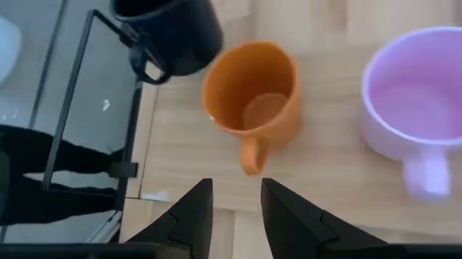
Along the tool's pointing axis, how far past the tip is the purple mug at column 420, row 93? Report lengths in cm.
About 14.9 cm
Quick check: fingertips to the orange mug at column 254, row 93, along the approach axis, how far? Report lengths in cm.
About 20.9 cm
The orange mug at column 254, row 93, relative to the gripper: left side or right side?
Right
Must the end effector translate rightward to align with the purple mug at column 420, row 93? Return a boolean.
True
